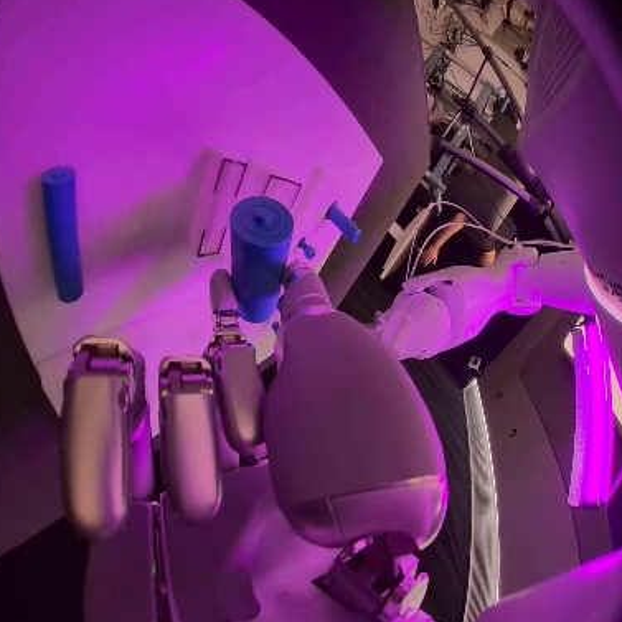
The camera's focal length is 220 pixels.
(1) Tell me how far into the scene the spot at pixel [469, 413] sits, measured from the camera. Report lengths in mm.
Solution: 2624 millimeters.
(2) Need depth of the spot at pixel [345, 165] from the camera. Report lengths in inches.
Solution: 9.1 inches.
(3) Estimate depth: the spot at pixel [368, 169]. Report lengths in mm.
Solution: 288 millimeters.
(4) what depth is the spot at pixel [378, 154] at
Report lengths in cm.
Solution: 28.4 centimeters.
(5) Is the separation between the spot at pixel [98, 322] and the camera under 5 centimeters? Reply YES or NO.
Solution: NO.
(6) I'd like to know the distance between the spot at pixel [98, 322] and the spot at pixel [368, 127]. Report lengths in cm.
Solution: 29.2 centimeters.
